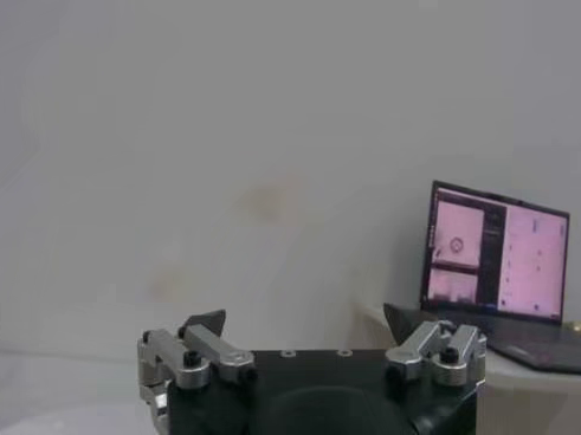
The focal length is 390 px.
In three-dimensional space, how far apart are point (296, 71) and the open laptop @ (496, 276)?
roughly 0.568 meters
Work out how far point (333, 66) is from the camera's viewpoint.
It's about 0.771 meters away.
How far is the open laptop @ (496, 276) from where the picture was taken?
Close to 0.782 meters.
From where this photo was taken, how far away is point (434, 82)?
Around 0.835 meters.
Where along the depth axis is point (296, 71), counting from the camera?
Looks like 0.752 meters.
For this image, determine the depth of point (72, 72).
0.651 meters, roughly.
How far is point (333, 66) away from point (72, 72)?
Roughly 0.467 meters.
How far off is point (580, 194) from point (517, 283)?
It comes to 0.348 meters.
